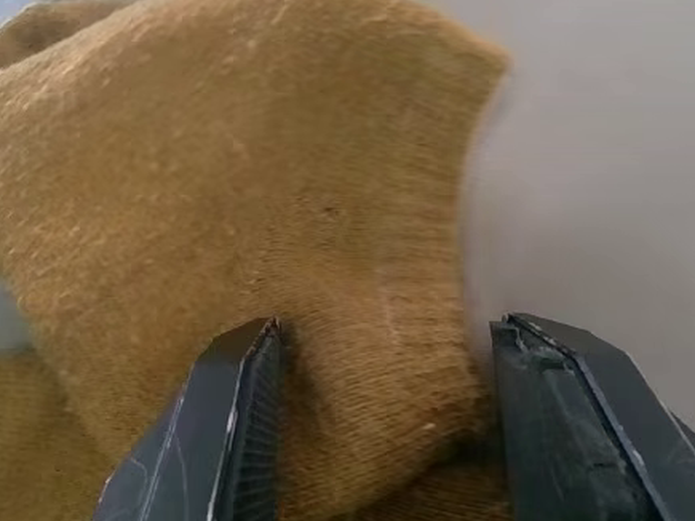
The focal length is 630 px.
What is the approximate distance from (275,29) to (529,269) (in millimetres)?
57

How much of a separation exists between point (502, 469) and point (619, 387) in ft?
0.08

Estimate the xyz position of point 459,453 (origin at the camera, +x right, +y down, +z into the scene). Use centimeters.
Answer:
(1.6, 2.8, 9.0)

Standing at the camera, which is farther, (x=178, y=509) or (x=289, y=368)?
(x=289, y=368)

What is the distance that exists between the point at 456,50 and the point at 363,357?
53mm

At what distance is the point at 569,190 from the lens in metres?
0.11

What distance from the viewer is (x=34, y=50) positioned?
0.14 m

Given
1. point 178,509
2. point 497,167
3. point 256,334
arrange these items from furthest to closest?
point 497,167 → point 256,334 → point 178,509

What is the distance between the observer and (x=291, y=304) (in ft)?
0.32

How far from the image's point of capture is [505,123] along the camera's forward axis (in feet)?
0.39

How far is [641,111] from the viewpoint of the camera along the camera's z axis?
0.368 feet

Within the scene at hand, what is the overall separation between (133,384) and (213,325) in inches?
0.60

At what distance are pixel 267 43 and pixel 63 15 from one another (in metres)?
0.06

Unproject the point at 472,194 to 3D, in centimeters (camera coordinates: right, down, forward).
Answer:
(2.2, -1.2, 11.4)

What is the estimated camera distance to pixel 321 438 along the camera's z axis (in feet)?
0.29

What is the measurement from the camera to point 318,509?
8.6 centimetres

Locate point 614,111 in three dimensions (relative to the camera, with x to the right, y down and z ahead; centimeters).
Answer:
(4.7, -2.7, 11.3)

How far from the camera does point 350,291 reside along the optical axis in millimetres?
97

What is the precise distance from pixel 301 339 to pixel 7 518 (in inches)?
2.41

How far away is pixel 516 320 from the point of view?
91mm

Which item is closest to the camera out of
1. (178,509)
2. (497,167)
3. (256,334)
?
(178,509)

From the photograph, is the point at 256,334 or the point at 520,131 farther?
the point at 520,131

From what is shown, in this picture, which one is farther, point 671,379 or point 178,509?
point 671,379
